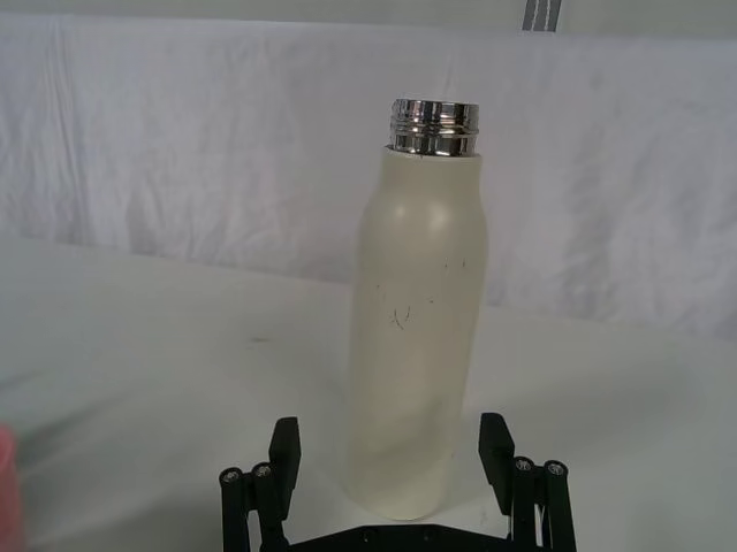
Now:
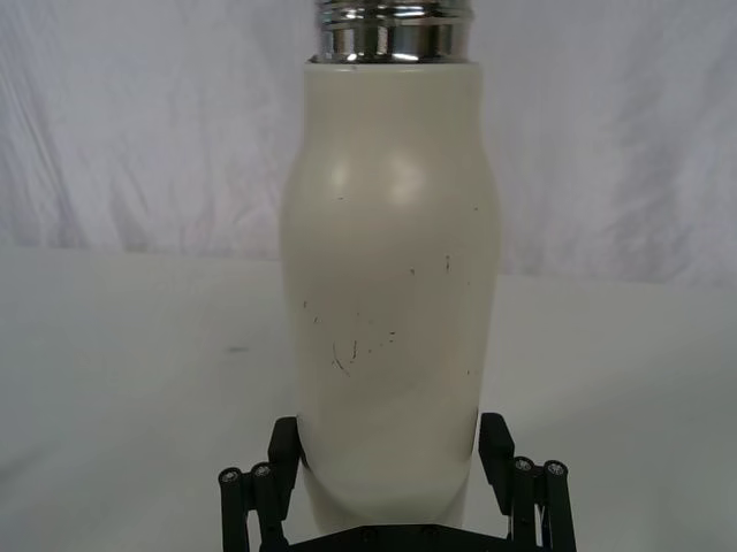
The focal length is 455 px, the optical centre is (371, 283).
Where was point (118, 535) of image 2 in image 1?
[186, 460]
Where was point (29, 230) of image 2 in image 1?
[39, 226]
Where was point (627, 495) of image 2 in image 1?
[562, 453]
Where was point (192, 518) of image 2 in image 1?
[243, 453]
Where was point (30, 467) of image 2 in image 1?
[98, 413]
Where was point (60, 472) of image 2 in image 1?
[125, 417]
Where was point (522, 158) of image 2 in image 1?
[495, 212]
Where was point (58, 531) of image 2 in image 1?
[136, 456]
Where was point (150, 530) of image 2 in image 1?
[211, 459]
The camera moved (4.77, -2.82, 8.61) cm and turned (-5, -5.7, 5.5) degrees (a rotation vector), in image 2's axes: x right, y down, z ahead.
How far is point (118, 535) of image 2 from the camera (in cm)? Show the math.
Same point in image 1: (186, 460)
Lens distortion: small
Corrected for the turn = (186, 460) rotated by (5, 5.7, -5.5) degrees = (256, 424)
Parallax in x = 256 − 118 = 138 px
Pixels from centre = 256 − 371 = -115 px
Depth = (focal length × move right − pixels from centre × move ahead) / parallax = (455 × 4.77 − (-115) × 8.61) / 138 = (2170.35 − (-990.15)) / 138 = 3160.5 / 138 = 22.9 cm
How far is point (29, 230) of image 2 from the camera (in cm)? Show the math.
Same point in image 1: (39, 226)
Lens distortion: small
Corrected for the turn = (39, 226) rotated by (5, 5.7, -5.5) degrees = (95, 219)
Parallax in x = 95 − 29 = 66 px
Pixels from centre = 95 − 371 = -276 px
Depth = (focal length × move right − pixels from centre × move ahead) / parallax = (455 × 4.77 − (-276) × 8.61) / 66 = (2170.35 − (-2376.36)) / 66 = 4546.71 / 66 = 68.9 cm
